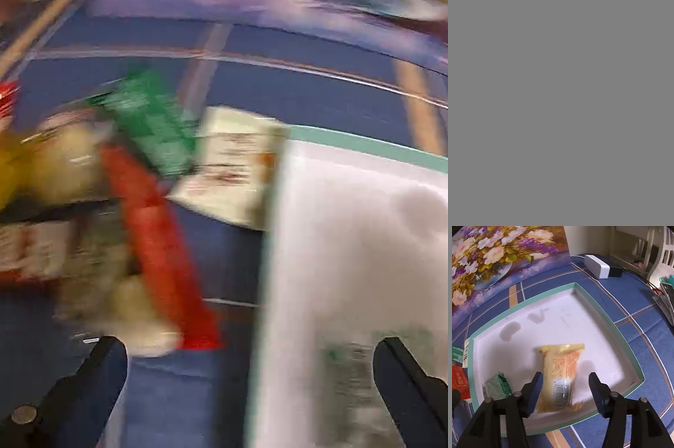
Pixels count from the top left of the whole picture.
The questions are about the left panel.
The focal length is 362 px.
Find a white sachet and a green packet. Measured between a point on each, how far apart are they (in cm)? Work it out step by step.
White sachet: pixel (232, 159), depth ≈ 23.2 cm
Green packet: pixel (361, 394), depth ≈ 18.5 cm
Difference in the image plane ≈ 15.9 cm
Depth difference = 23.2 − 18.5 = 4.7 cm
Straight-line distance = √(difference in the image plane² + depth difference²) = √(15.9² + 4.7²) = 16.6 cm
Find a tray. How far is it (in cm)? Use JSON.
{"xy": [396, 264], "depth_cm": 22.2}
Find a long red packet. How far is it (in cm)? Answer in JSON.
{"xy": [161, 241], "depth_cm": 18.1}
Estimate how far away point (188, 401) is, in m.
0.18
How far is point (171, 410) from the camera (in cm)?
17.8
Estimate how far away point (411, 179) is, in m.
0.25
